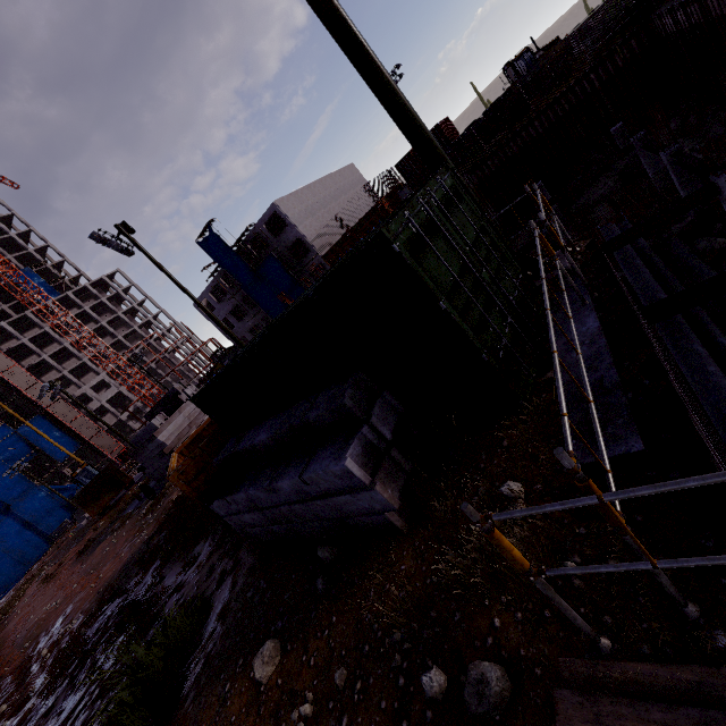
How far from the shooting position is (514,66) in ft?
98.7

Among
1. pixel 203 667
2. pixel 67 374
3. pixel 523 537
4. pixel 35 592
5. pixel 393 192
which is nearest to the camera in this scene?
pixel 523 537

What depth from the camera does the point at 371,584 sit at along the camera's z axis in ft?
12.7

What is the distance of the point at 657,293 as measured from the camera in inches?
498

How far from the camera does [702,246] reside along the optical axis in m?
14.2

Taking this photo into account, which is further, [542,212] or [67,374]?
[67,374]

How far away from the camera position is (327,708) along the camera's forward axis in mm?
3180

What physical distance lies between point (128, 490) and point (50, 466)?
153ft

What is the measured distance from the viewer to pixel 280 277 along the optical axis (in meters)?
46.9

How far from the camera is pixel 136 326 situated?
7756 cm

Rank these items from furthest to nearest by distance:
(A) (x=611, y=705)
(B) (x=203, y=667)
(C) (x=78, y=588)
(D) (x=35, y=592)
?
(D) (x=35, y=592) > (C) (x=78, y=588) > (B) (x=203, y=667) > (A) (x=611, y=705)

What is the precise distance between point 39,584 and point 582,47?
53.2 m

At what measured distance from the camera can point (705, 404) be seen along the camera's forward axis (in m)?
8.84

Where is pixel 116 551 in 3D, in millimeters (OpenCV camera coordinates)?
(-10535, 8065, 15500)

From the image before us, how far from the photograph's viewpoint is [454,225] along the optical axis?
4434 millimetres

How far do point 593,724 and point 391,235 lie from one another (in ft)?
12.1

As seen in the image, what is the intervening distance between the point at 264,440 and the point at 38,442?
72369 millimetres

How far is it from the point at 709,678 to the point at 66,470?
7781 centimetres

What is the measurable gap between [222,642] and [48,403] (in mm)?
73422

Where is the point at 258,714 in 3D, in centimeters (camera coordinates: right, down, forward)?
(-104, 349, 361)

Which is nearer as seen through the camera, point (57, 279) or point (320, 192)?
point (320, 192)

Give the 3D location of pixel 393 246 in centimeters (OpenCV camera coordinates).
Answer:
(28, -110, 343)

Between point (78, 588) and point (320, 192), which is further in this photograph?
point (320, 192)
